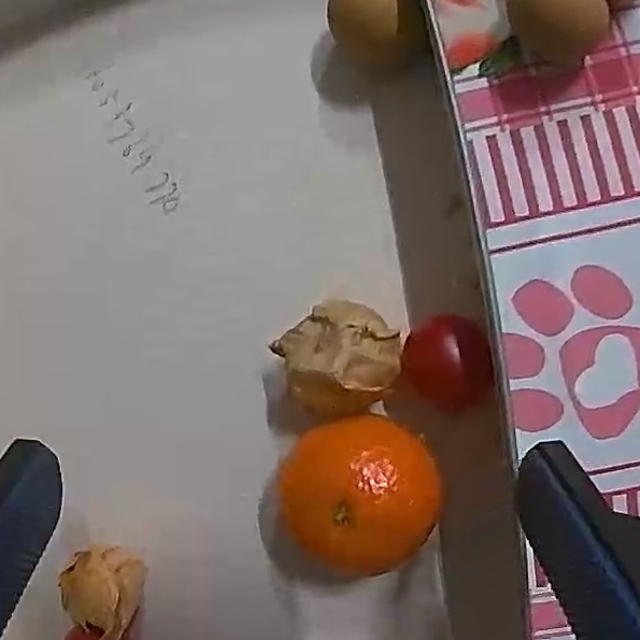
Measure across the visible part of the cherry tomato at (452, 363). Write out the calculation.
True size ≈ 2.3 cm
Opposite edges: (416, 327), (483, 394)
Size in the image = sqrt((483 - 416)^2 + (394 - 327)^2) = 95 px
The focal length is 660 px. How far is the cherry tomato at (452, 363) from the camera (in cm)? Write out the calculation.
Depth = focal length * true size / size in the image = 660 * 2.3 / 95 = 16.0 cm
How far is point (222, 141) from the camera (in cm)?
18.8
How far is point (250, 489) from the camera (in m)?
0.178
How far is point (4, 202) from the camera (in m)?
0.215
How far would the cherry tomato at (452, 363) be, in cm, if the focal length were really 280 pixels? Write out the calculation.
Depth = focal length * true size / size in the image = 280 * 2.3 / 95 = 6.8 cm
